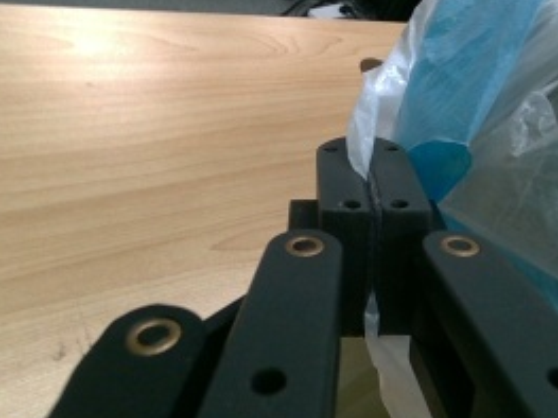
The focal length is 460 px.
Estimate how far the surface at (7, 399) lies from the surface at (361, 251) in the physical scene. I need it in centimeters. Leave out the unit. 17.1
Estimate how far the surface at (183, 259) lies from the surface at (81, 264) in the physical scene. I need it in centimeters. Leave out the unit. 4.7
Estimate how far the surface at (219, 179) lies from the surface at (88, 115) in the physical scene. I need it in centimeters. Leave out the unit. 8.5
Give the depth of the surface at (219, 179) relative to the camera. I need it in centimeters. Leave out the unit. 28.6
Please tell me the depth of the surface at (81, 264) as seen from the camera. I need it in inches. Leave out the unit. 9.0
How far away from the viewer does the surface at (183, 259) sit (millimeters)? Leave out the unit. 247
